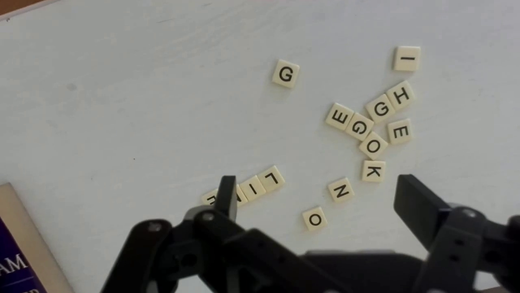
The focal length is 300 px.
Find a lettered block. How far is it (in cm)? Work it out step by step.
Pixel: (359, 127)
Edges: (354, 137), (365, 116)
Size in pixels = sqrt((365 - 354)^2 + (137 - 116)^2) = 24 px
Physical size: about 1.9 cm
Distance from the camera = focal length * physical size / size in pixels = 300 * 1.9 / 24 = 23.8 cm
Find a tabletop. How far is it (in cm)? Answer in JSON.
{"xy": [162, 102], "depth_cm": 25.3}
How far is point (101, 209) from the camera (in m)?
0.28
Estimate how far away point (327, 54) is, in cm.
23.8
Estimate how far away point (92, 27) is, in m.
0.24
